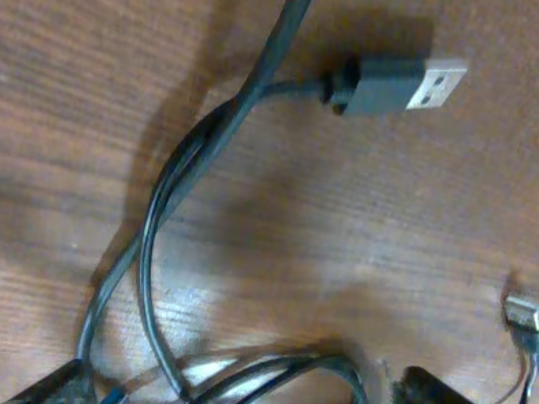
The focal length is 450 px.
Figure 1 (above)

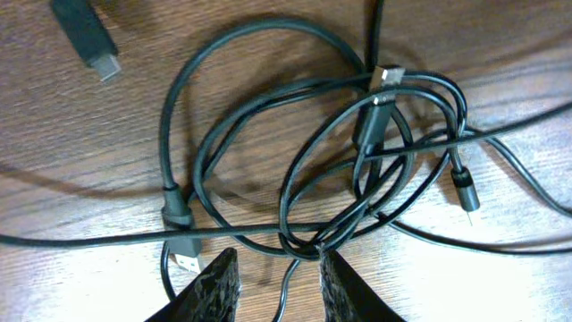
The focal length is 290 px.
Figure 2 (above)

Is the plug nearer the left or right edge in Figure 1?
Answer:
Right
